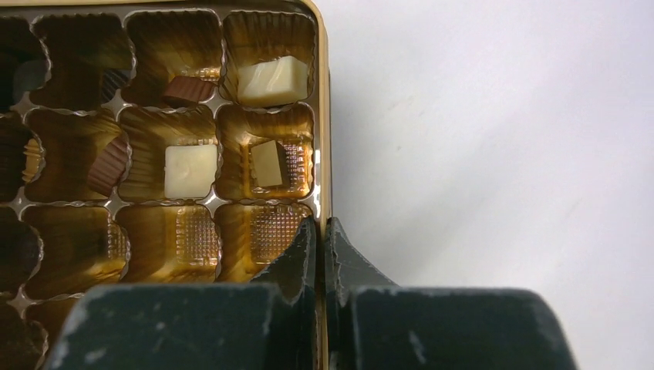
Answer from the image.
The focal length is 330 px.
### To drag the small shiny dimpled tray near <85, 239> toward the middle of the image, which side of it do you hold, right or left?
Right

### Should a centred tool travel away from or towards the right side of the frame to grab the small shiny dimpled tray near <85, 239>?
Away from

